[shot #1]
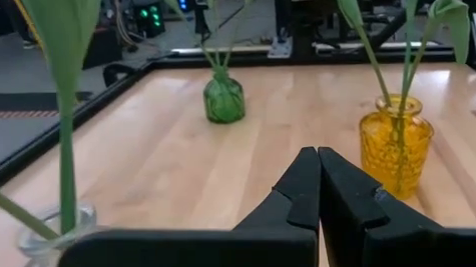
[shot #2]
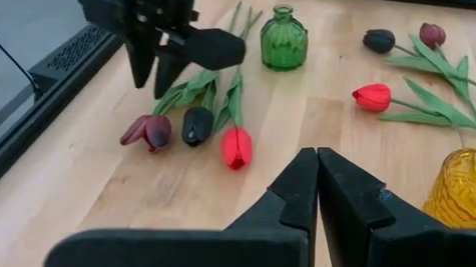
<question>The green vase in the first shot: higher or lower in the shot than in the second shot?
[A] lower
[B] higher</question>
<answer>A</answer>
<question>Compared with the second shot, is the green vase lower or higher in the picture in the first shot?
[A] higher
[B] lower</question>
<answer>B</answer>
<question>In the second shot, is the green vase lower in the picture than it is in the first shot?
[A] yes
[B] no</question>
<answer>B</answer>
